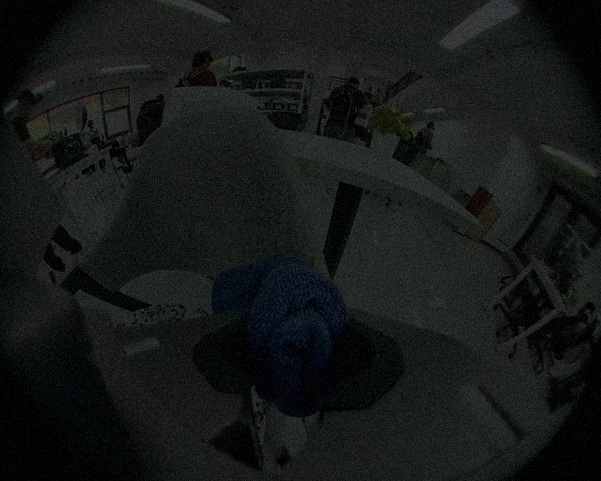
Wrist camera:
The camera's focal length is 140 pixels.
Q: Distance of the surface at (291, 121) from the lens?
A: 1.73 m
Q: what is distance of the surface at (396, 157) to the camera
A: 1.52 m
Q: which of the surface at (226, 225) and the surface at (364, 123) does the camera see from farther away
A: The surface at (364, 123)
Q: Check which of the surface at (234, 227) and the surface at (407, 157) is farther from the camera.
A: The surface at (407, 157)
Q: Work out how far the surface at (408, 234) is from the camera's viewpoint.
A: 1.59 m
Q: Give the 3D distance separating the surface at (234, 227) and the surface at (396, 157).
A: 2.17 m
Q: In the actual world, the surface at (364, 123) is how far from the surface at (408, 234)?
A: 2.96 m
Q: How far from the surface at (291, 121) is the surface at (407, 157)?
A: 1.66 m
